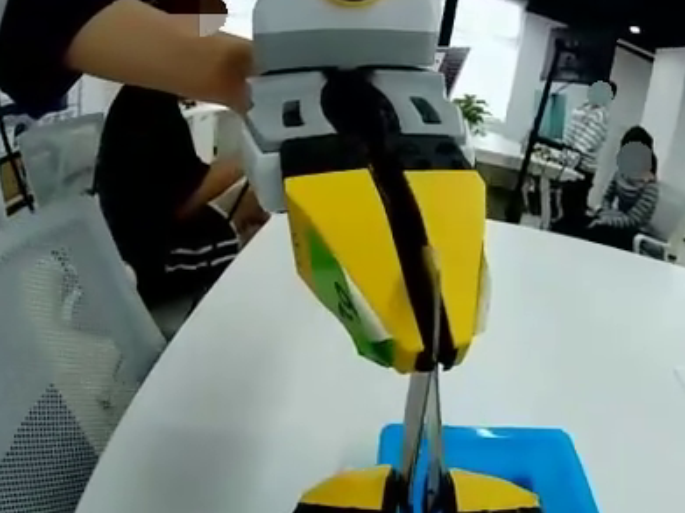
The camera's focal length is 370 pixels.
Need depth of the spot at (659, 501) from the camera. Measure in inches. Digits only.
6.2
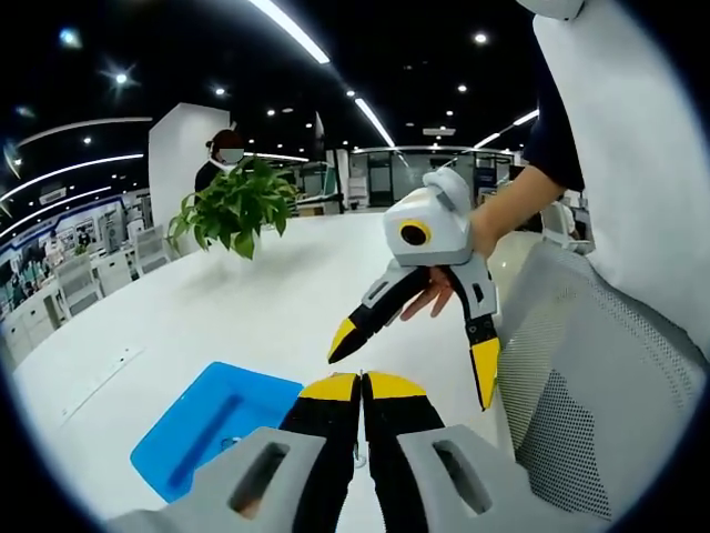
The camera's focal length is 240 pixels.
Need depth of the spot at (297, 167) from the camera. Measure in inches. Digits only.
201.2
